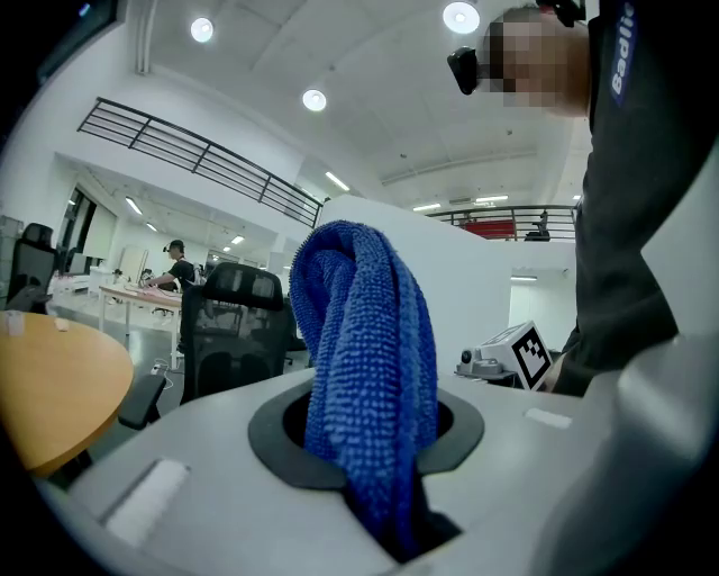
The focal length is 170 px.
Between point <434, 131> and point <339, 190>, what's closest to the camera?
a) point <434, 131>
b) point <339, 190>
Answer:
a
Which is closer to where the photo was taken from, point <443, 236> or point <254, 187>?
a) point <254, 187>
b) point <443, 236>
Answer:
b
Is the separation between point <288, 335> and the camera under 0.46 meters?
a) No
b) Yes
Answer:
a
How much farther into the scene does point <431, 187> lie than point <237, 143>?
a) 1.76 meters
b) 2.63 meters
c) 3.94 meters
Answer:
b
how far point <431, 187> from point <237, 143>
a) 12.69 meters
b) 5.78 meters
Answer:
b
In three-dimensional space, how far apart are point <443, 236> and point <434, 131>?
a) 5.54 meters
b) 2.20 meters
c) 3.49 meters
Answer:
c
